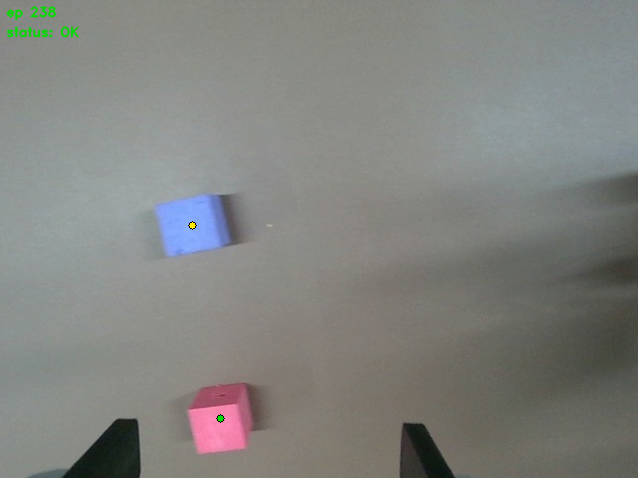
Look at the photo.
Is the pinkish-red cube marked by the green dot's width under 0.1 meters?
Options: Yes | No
Yes

